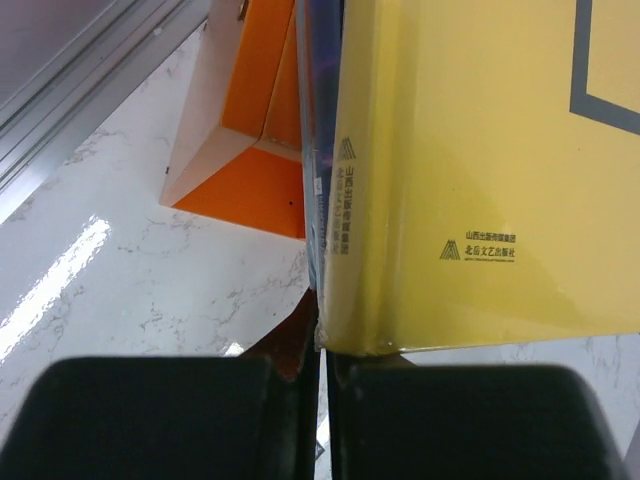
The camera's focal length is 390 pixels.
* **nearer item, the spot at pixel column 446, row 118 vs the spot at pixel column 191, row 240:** The spot at pixel column 446, row 118.
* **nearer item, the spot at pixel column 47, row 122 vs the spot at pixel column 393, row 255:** The spot at pixel column 393, row 255.
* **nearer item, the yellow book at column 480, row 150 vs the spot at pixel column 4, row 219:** The yellow book at column 480, row 150.
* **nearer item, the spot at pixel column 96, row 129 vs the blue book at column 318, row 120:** The blue book at column 318, row 120.
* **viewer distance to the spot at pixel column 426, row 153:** 9 centimetres.
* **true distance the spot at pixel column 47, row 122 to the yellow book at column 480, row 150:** 43 centimetres.
